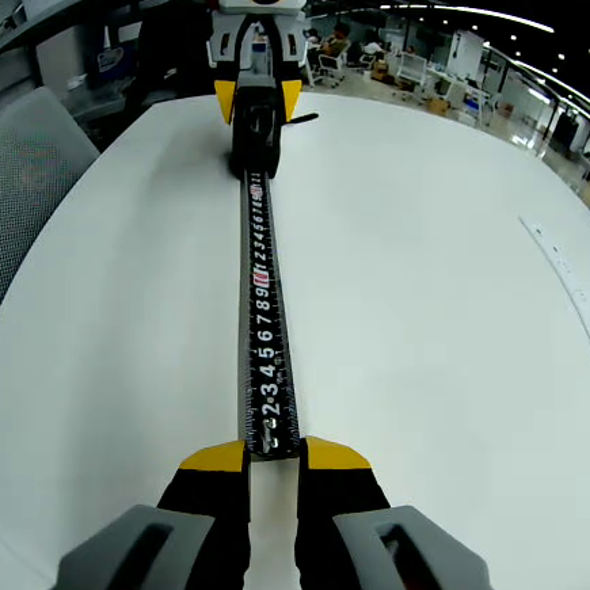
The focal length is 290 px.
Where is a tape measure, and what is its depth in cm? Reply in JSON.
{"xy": [270, 422], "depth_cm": 12.2}
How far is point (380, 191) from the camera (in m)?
0.265
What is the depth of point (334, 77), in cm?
344.3
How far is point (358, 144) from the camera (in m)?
0.336
